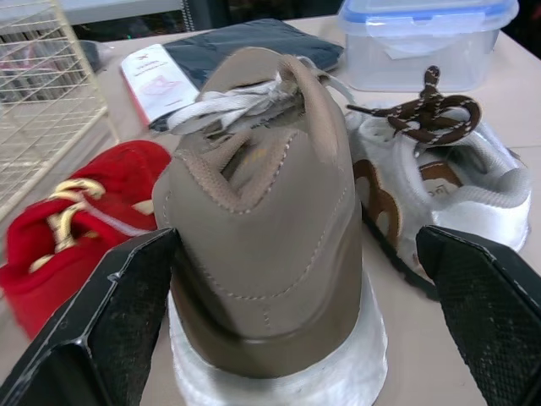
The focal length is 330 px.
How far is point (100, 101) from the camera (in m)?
0.29
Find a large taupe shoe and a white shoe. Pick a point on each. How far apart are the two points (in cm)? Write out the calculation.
Large taupe shoe: pixel (254, 190), depth ≈ 8.1 cm
White shoe: pixel (440, 171), depth ≈ 18.4 cm
Difference across the image ≈ 10.1 cm
Depth difference = 18.4 − 8.1 = 10.3 cm
Straight-line distance = √(difference across the image² + depth difference²) = √(10.1² + 10.3²) = 14.4 cm
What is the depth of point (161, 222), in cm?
10.5
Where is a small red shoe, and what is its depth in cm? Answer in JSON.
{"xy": [100, 207], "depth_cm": 18.1}
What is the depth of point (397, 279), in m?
0.18
